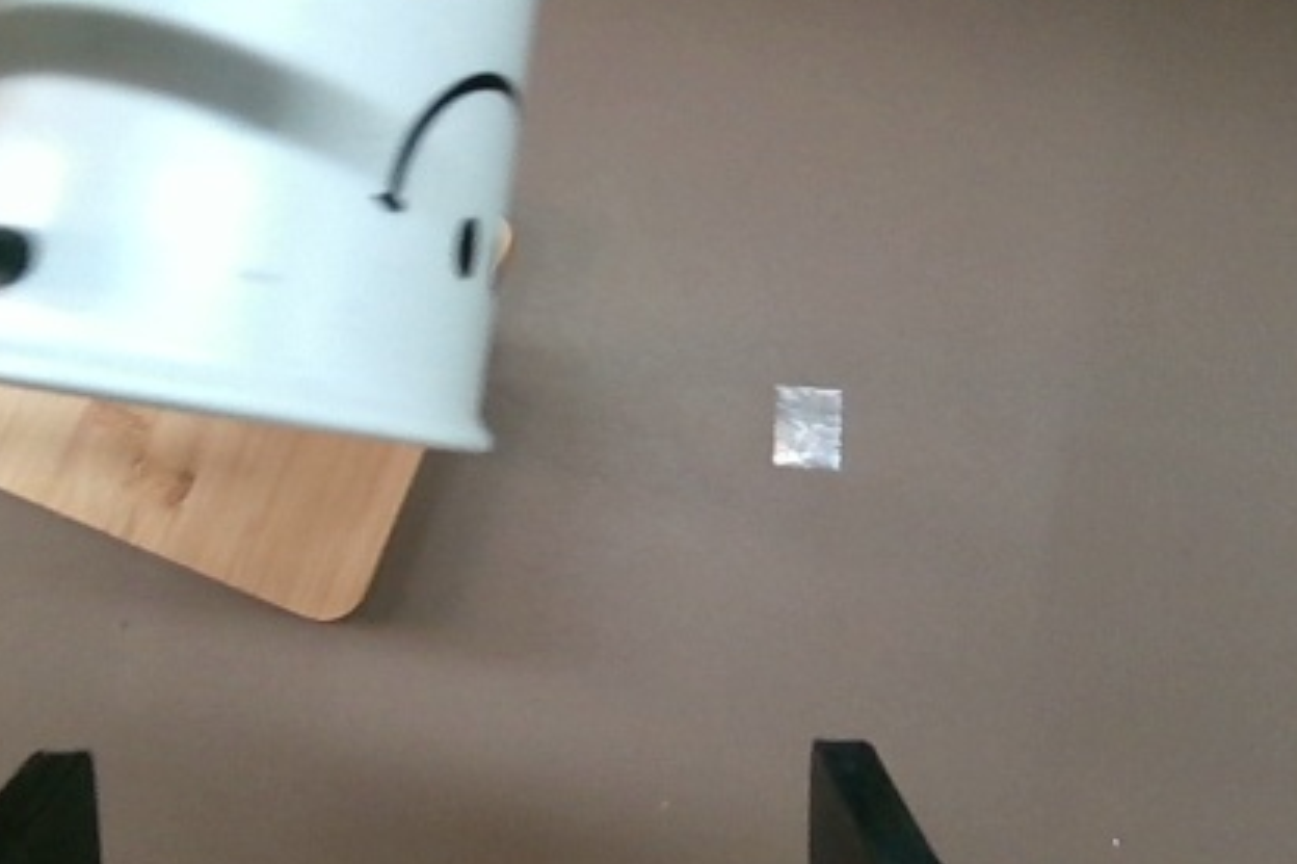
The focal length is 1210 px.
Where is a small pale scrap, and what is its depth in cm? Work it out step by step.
Pixel: (809, 410)
Edge pixels: (807, 388), (807, 469)
Size in pixels = 469 - 388 = 81 px
Real size ≈ 2.9 cm
Distance from the camera = focal length * real size / size in pixels = 1210 * 2.9 / 81 = 43.3 cm
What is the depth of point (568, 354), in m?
0.44
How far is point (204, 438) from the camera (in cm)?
42.4
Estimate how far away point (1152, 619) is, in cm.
42.6
